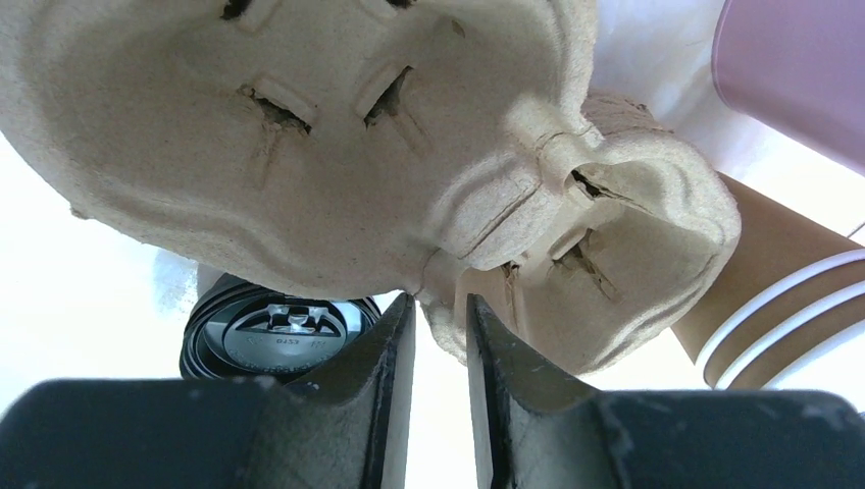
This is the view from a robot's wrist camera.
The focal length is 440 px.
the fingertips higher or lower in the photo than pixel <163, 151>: lower
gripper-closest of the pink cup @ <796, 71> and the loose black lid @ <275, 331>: the loose black lid
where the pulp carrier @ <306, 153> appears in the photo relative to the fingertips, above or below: above
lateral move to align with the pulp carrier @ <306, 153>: left by 4 cm
